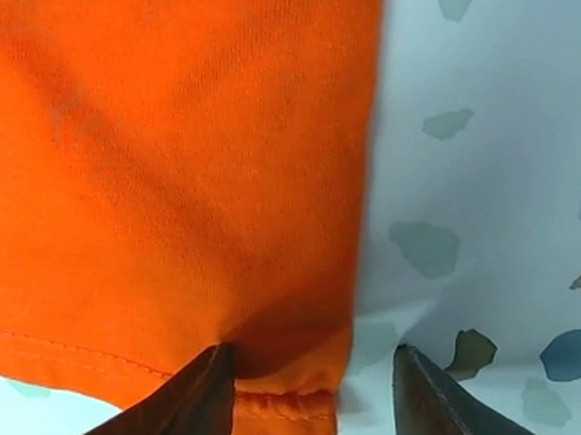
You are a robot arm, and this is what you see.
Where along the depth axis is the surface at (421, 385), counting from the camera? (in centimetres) 11.3 cm
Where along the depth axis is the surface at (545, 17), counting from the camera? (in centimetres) 10.0 cm
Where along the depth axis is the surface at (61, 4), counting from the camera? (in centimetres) 11.6 cm
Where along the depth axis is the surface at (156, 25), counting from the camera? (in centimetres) 11.4 cm
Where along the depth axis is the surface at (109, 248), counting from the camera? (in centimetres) 14.4 cm
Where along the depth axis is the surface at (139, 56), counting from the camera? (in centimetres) 11.8 cm
